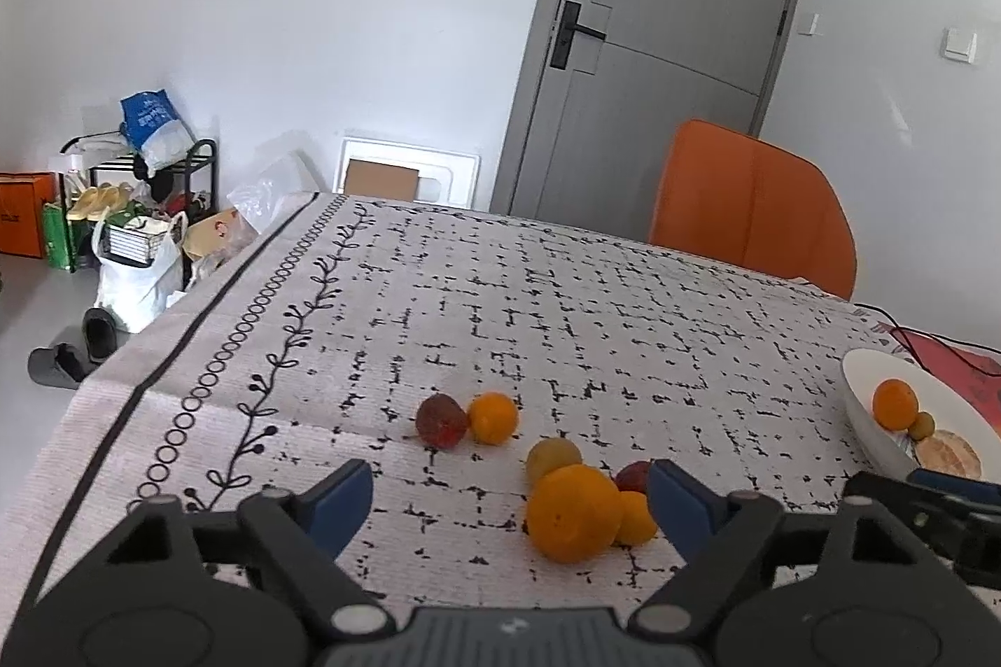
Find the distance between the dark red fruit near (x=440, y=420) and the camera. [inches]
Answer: Close to 9.2 in.
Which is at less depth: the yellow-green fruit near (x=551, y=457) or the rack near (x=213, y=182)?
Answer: It's the yellow-green fruit.
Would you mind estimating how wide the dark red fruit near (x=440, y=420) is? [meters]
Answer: It measures about 0.024 m.
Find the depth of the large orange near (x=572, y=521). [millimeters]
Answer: About 189 mm.
